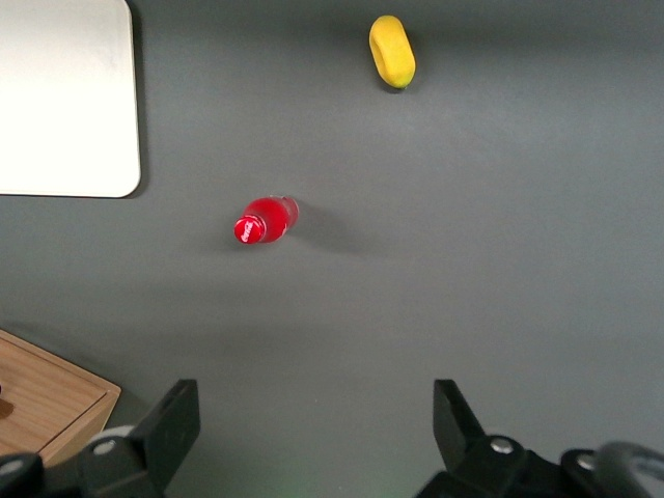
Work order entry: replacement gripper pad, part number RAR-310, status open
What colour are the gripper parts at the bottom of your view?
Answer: Black
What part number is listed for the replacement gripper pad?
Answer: The part number listed for the replacement gripper pad is RAR-310.
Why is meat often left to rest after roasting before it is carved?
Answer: Resting lets the juices settle back through the meat so that less is lost when it is cut.
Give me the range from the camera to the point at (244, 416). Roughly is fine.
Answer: Roughly 63cm
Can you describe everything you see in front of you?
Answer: A small red bottle lies on its side near the middle of a grey surface, with a yellow fruit-like object further up. A flat white panel with rounded corners is at the upper left, and part of a light wooden box-like object is at the lower left. Two black gripper fingers reach in from the bottom edge.
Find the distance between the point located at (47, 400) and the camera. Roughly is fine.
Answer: Roughly 53cm
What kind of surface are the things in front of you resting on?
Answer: They are resting on a plain, smooth grey surface.
